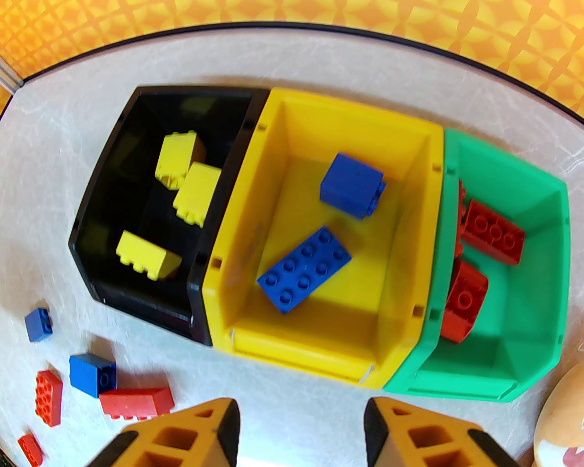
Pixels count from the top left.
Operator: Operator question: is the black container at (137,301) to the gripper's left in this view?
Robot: Yes.
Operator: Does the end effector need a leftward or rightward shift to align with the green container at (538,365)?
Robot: right
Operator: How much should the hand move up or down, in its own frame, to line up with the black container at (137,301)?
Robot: Down 39 mm.
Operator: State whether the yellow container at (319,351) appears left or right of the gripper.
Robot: right
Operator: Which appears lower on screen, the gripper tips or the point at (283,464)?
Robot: The point at (283,464).
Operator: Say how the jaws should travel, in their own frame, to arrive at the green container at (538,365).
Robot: Right 172 mm, then down 57 mm, then forward 39 mm.
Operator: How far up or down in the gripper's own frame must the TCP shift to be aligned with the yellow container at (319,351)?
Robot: Down 56 mm.
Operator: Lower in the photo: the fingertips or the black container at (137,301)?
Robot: The fingertips.
